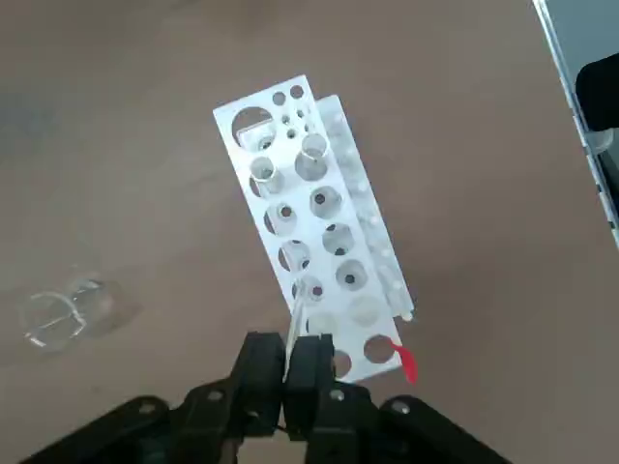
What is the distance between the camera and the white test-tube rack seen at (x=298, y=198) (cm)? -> 26.5 cm
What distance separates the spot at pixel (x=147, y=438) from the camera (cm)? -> 9.1 cm
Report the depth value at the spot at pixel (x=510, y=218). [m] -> 0.368 m
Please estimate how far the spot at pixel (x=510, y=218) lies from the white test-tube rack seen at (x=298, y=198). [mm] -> 231 mm
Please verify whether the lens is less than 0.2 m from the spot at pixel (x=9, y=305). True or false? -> False
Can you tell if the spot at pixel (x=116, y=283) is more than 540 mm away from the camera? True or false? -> False
